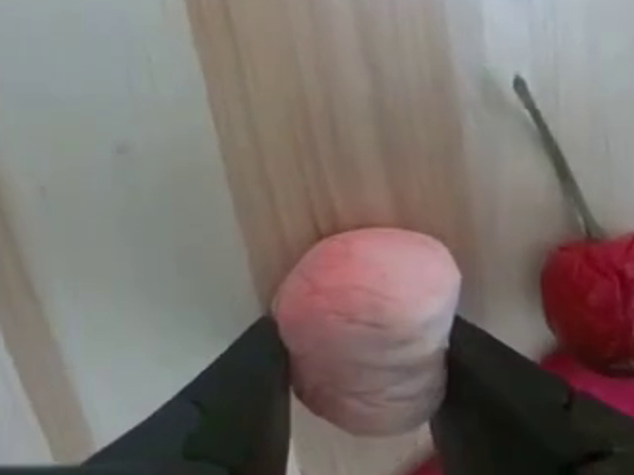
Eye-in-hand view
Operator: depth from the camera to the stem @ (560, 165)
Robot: 0.10 m.
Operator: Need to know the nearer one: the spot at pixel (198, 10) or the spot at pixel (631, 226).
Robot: The spot at pixel (198, 10).
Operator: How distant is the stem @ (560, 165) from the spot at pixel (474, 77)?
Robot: 0.02 m.
